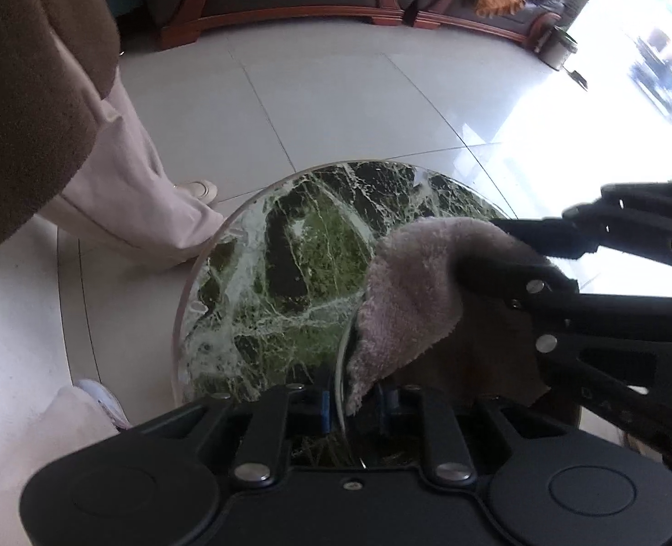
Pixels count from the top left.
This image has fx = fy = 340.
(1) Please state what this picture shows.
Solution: A black gripper holds a fluffy greyish-pink cloth over a round, marble-patterned surface in a room with pale floor tiles.
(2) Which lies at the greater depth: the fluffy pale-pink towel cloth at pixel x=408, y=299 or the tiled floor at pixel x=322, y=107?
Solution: tiled floor
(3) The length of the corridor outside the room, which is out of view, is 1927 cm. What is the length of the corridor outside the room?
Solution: The corridor is 1927 cm long.
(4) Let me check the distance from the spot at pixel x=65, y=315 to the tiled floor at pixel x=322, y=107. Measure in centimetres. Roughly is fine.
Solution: 91
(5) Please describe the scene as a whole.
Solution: The view looks down on a round surface with a green, black and white marbled pattern, above which a black gripper holds a fluffy greyish-pink cloth. A person in pale trousers and a brown garment is partly visible at the left. Dark reddish wooden furniture stands at the far side of the pale tiled floor, and bright light enters from the right.
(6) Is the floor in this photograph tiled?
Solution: Yes, it is tiled.
